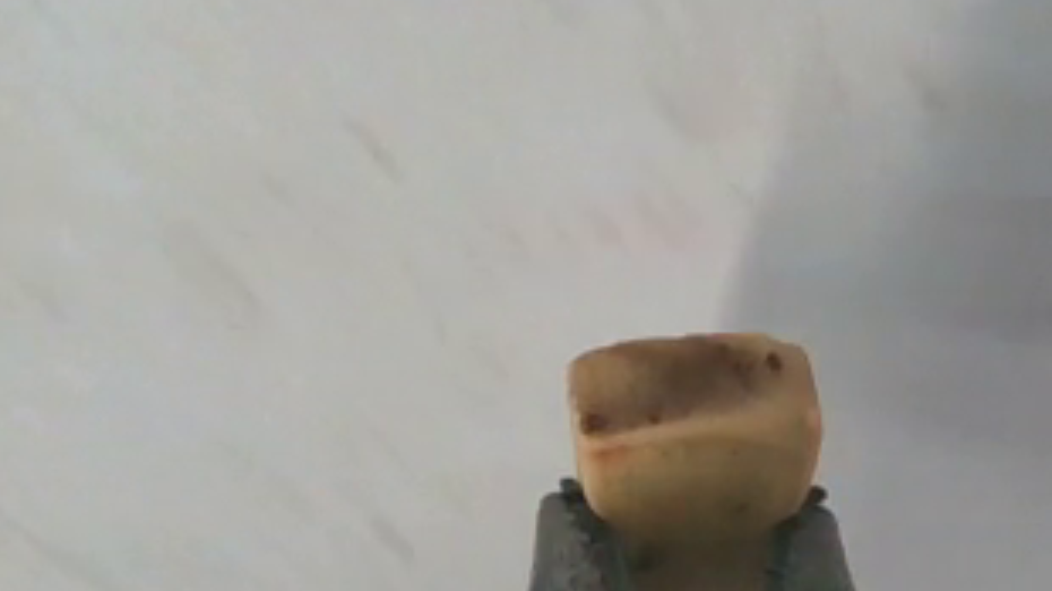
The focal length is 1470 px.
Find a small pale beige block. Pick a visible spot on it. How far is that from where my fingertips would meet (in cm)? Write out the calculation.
Where the fingertips would meet: pixel (709, 527), depth ≈ 14.9 cm
Small pale beige block: pixel (697, 409), depth ≈ 13.2 cm
Forward = object depth - fingertip depth = 13.2 - 14.9 = -1.7 cm
Right of the fingertips ≈ -0.1 cm
Down from the fingertips ≈ -1.3 cm
Total distance = √(forward² + right² + down²) = √((-1.7)² + (-0.1)² + (-1.3)²) = 2.1 cm
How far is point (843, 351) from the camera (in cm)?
18.8
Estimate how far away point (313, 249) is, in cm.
17.0
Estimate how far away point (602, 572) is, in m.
0.120
